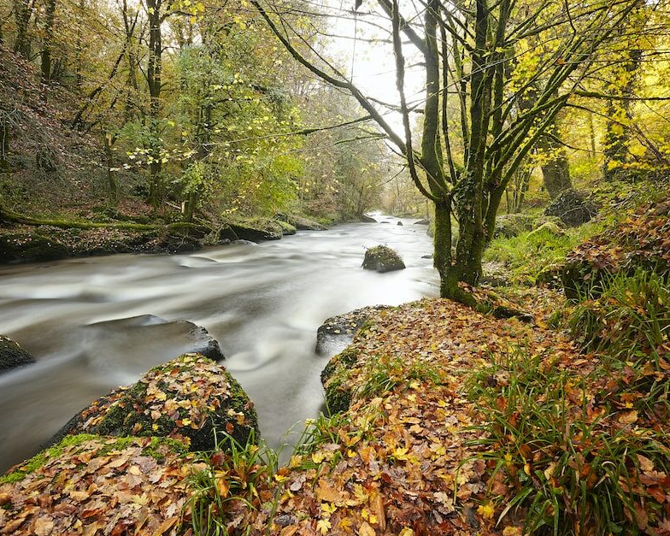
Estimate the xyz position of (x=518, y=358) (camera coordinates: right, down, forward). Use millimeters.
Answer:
(1873, 928, 3443)

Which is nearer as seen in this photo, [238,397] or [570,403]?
[570,403]

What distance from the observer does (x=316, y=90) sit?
25.1m

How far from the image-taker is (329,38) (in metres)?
6.15

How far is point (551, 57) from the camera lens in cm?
498

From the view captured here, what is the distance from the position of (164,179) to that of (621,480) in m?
17.1

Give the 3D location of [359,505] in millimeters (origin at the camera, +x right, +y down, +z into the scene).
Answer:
(159, 1566, 2202)

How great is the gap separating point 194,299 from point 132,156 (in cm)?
421

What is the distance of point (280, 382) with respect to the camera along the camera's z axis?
5.53 metres

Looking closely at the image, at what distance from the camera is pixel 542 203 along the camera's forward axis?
16.1m

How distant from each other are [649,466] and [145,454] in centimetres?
355

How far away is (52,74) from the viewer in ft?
53.9

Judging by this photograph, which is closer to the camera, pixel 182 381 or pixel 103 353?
pixel 182 381

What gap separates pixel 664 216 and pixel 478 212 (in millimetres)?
2196

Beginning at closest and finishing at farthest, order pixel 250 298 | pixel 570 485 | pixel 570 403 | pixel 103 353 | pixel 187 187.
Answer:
pixel 570 485 → pixel 570 403 → pixel 103 353 → pixel 250 298 → pixel 187 187

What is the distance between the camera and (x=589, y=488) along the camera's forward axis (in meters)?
1.98

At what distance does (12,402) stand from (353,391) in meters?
4.74

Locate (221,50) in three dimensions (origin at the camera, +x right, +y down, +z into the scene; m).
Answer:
(-3.80, -7.29, 11.25)

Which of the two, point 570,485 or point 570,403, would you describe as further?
point 570,403

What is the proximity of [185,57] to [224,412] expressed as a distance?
12516 millimetres

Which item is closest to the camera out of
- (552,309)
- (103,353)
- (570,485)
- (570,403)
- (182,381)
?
(570,485)

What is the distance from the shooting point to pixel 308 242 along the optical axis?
19.5 metres

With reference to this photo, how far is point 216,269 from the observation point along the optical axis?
40.0 ft
